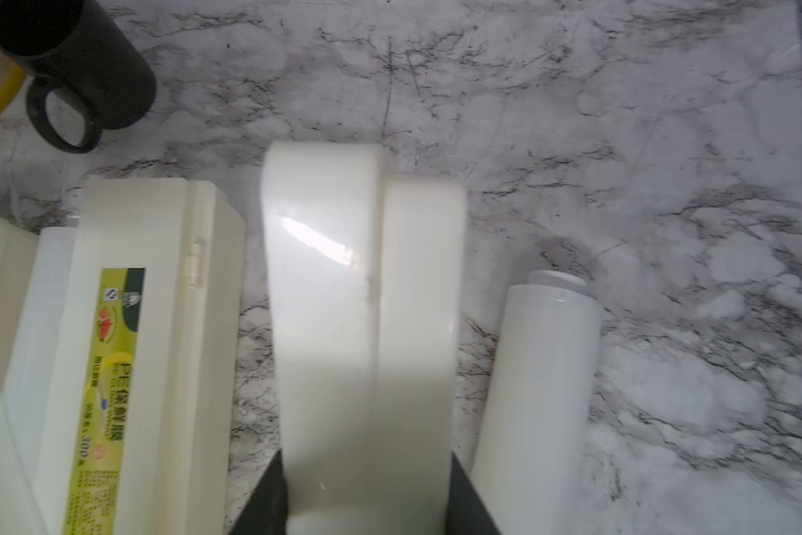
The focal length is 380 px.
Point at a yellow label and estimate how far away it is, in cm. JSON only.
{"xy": [105, 401], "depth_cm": 23.9}
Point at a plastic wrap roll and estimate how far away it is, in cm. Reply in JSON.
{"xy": [547, 351], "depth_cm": 26.6}
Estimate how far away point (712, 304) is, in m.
0.32
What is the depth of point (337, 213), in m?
0.07
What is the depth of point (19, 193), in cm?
37.5
